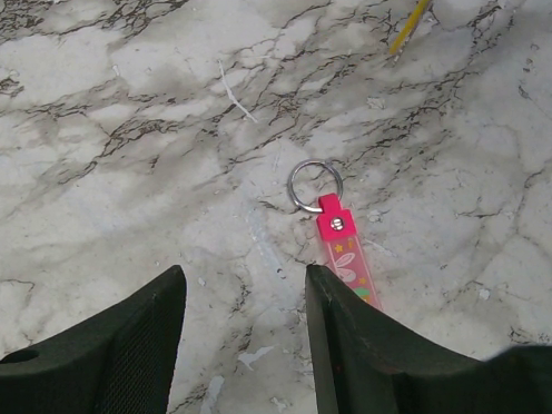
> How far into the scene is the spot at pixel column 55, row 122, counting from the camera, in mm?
224 mm
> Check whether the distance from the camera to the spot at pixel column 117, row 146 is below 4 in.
No
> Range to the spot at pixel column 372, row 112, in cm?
25.5 cm
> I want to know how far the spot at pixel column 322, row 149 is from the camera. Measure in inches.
9.6 in
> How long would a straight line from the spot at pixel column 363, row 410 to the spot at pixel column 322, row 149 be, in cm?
18.8 cm
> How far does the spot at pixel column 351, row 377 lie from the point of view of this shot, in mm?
76 mm
